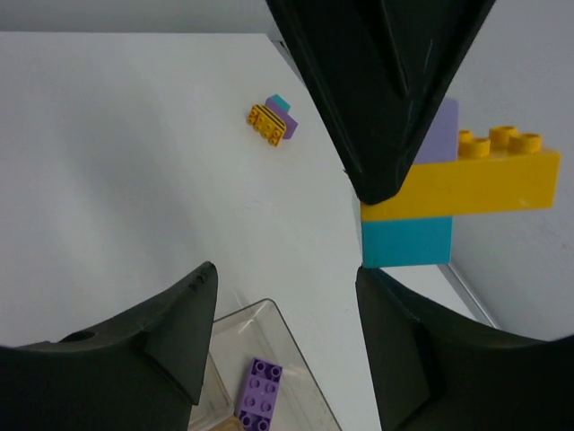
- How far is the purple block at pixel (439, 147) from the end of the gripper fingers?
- The fingertips are 3.0 inches from the purple block at pixel (439, 147).
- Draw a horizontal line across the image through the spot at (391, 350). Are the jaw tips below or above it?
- The jaw tips appear above the spot at (391, 350) in the image.
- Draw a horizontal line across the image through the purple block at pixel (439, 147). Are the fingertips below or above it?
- The fingertips appear below the purple block at pixel (439, 147) in the image.
